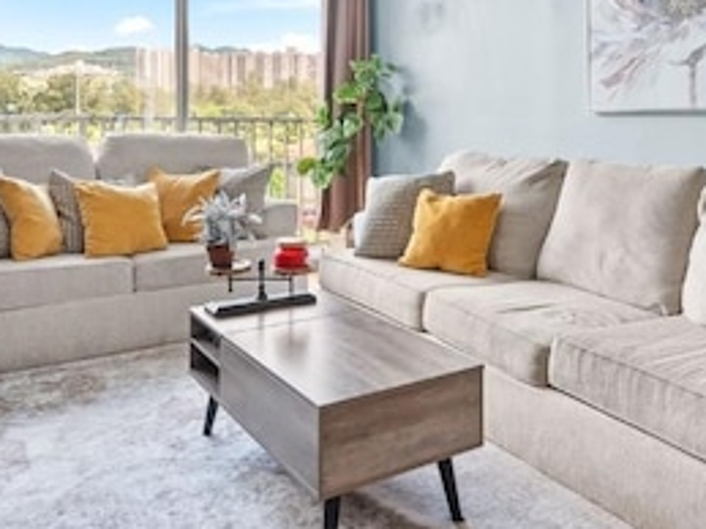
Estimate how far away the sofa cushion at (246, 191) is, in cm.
408.8
